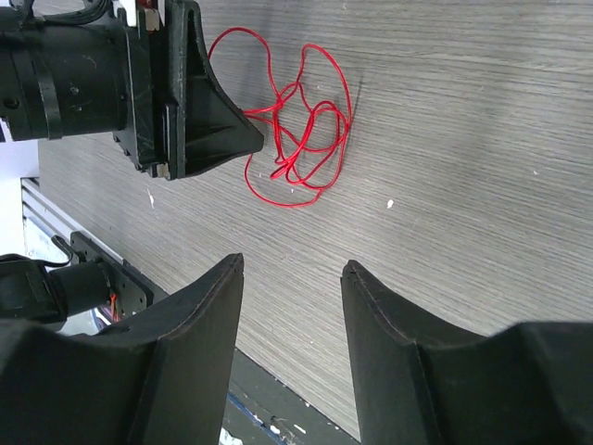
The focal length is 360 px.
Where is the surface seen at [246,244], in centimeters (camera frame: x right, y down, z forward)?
(-4.6, 2.0, 32.4)

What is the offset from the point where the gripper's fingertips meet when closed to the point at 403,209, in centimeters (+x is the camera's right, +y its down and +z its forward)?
(7.0, -2.6, 8.3)

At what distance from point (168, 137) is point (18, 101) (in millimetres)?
69

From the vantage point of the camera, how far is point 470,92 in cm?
19.8

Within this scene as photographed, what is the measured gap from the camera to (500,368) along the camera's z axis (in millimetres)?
41

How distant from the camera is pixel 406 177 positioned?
22.8cm

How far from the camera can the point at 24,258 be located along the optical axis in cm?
41.3

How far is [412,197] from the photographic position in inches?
8.94

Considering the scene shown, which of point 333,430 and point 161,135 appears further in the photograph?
point 333,430

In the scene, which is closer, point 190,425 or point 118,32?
point 190,425

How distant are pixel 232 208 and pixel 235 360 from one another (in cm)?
15.4

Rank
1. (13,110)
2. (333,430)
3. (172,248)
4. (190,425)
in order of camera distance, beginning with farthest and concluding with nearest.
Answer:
(172,248) > (333,430) > (13,110) > (190,425)

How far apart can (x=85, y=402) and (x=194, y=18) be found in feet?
0.605

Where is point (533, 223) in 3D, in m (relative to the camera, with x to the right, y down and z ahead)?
(0.125, 0.001, 0.191)

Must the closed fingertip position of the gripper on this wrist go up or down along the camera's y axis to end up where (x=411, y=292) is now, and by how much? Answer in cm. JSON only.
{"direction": "down", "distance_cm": 2.8}

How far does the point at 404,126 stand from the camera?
0.731ft

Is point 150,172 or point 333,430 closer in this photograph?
point 150,172

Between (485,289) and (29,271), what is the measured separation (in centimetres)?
45.4

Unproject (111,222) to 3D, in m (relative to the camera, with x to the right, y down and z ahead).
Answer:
(-0.241, 0.000, 0.467)

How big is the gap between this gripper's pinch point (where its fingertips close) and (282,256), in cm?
15.2

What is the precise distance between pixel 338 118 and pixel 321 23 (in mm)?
65

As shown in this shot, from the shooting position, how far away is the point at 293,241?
0.291 m

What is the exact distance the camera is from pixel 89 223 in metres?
0.507

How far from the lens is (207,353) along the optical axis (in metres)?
0.094

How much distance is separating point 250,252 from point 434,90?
7.68 inches

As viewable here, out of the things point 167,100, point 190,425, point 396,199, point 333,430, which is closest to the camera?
point 190,425

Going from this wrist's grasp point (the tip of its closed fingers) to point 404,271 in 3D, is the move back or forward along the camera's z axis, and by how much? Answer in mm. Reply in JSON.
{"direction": "forward", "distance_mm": 89}
